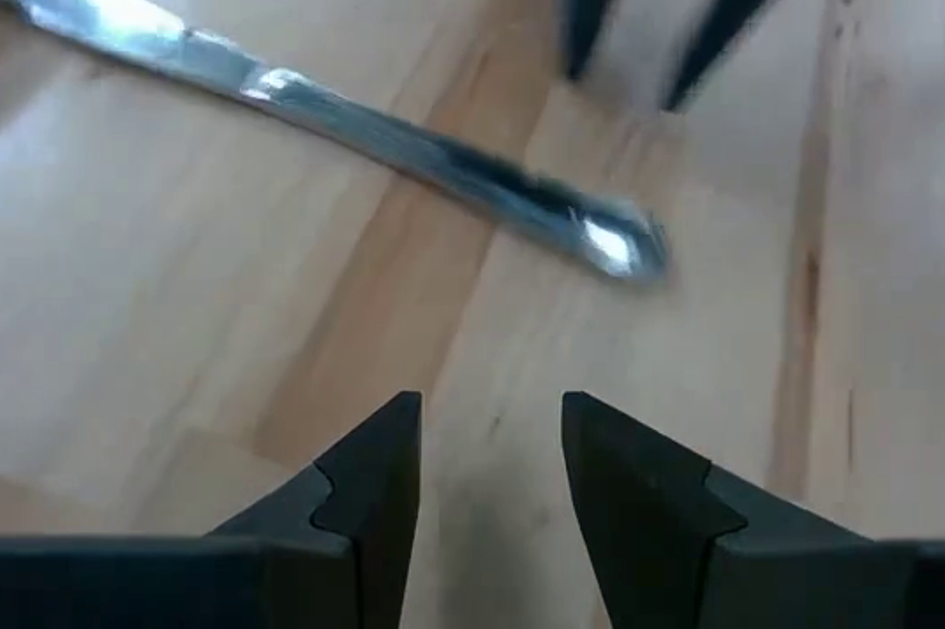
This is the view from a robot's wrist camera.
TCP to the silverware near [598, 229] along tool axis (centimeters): 5.1
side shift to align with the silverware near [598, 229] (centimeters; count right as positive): 3.0
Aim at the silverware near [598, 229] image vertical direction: up
